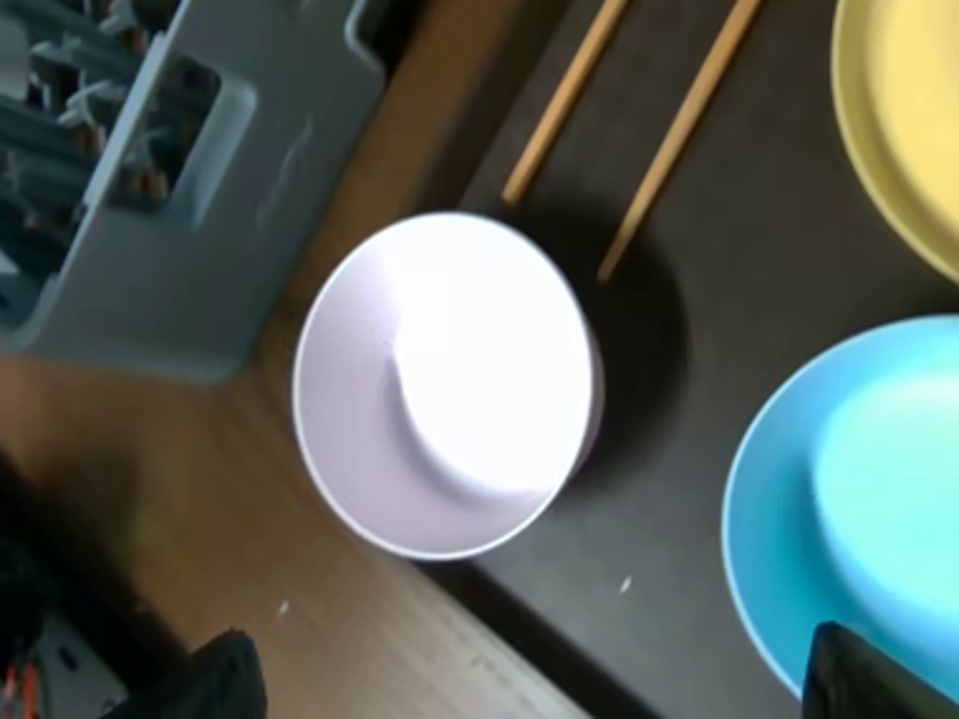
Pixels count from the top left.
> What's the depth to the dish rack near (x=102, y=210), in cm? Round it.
about 29 cm
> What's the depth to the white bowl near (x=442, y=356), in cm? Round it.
about 33 cm
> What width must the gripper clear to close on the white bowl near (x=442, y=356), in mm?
about 119 mm
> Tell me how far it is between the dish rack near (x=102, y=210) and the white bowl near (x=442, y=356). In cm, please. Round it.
about 13 cm
